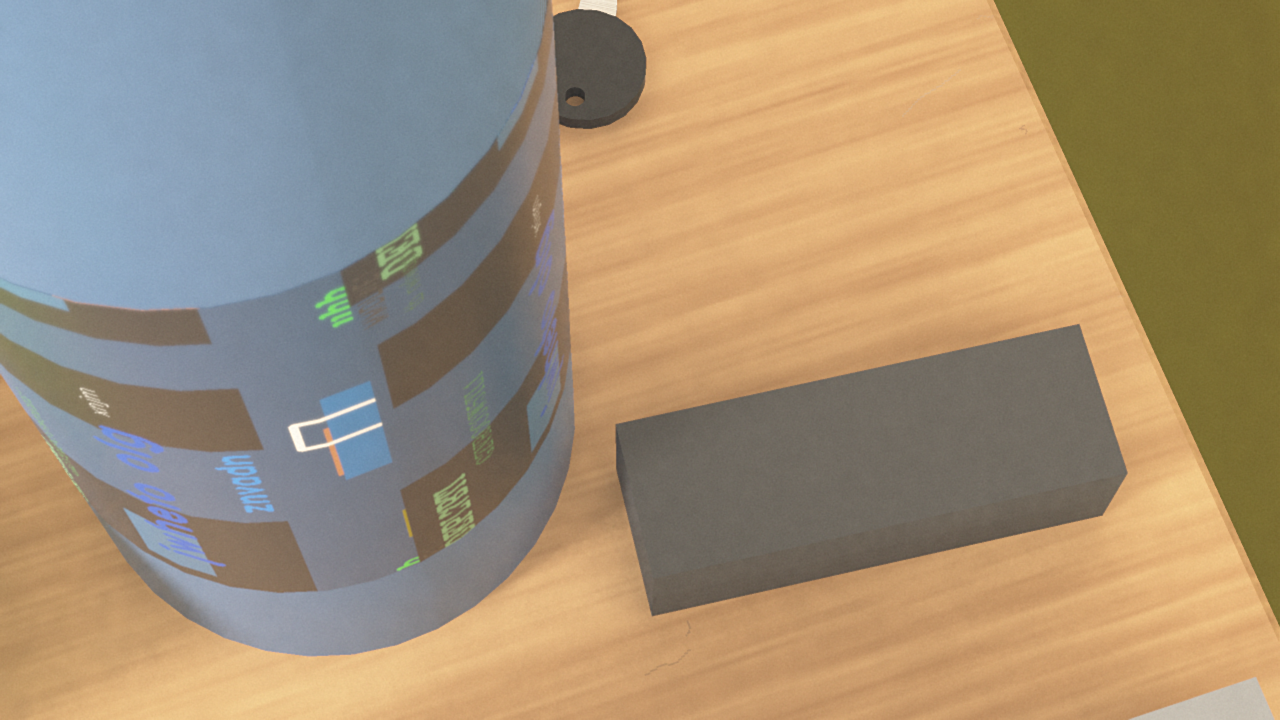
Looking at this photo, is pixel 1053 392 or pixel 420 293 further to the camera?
pixel 1053 392

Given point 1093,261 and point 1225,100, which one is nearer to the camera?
point 1093,261

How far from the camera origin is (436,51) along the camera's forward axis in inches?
9.77

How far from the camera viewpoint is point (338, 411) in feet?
1.021

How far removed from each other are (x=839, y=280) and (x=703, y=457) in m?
0.056

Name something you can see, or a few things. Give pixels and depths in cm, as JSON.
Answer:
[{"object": "key", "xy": [596, 65], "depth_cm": 45.5}]

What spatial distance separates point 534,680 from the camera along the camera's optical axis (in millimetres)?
415

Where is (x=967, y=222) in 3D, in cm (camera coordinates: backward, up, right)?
(-44.7, 2.6, 6.1)

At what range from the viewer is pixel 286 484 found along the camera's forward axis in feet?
1.084

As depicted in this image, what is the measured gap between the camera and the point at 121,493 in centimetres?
34.9

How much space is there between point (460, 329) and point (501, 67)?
0.172ft

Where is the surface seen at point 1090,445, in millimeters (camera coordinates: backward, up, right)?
(-406, -15, 77)

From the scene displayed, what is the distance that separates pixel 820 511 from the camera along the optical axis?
40.2cm

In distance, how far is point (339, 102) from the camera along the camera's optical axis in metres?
0.241

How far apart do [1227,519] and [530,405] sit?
0.138 meters

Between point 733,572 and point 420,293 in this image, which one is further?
point 733,572

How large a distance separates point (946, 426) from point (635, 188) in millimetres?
81

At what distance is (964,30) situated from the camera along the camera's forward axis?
463 mm
